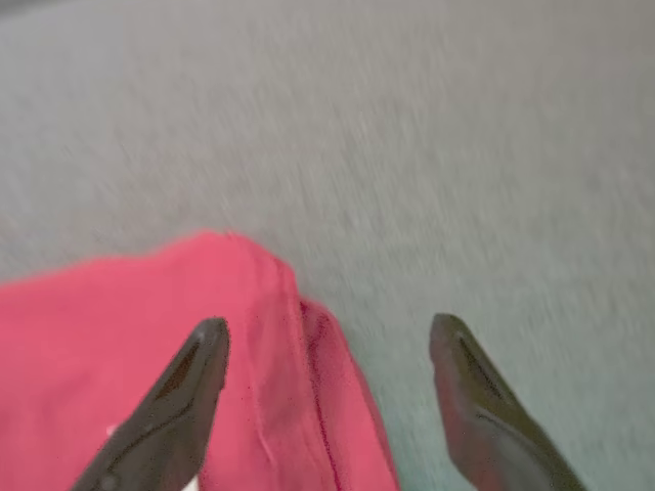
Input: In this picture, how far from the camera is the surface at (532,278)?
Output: around 18.3 centimetres
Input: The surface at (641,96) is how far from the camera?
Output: around 22.4 centimetres
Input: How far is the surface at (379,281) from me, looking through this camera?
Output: around 19.0 centimetres
